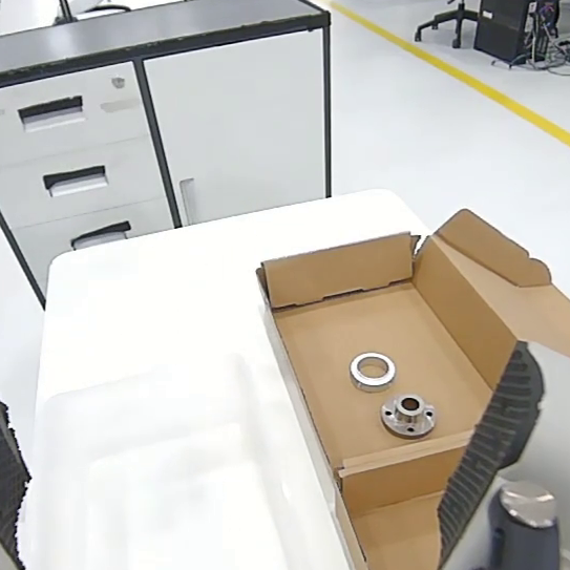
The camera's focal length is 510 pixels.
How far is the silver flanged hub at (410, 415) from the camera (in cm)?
52.9
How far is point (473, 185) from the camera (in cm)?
217.3
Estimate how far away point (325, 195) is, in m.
1.181
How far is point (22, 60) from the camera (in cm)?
93.9
